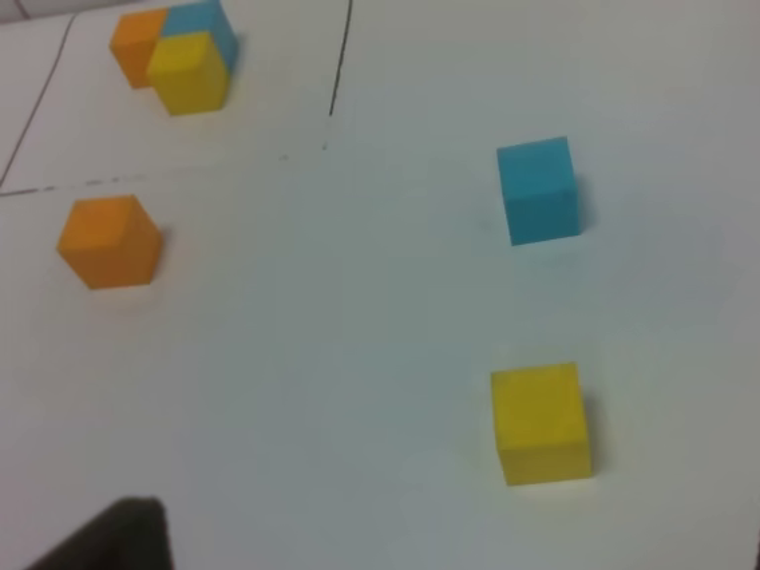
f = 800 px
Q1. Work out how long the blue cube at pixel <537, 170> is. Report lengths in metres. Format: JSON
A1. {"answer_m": 0.053}

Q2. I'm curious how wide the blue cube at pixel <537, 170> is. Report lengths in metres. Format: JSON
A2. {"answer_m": 0.038}

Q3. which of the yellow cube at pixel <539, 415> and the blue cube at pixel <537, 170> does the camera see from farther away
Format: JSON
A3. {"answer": "blue cube"}

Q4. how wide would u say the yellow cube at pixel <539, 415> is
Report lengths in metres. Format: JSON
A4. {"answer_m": 0.038}

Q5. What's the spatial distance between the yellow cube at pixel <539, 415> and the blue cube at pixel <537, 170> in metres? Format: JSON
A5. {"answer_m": 0.147}

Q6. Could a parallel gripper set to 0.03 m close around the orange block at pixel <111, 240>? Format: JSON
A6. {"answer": false}

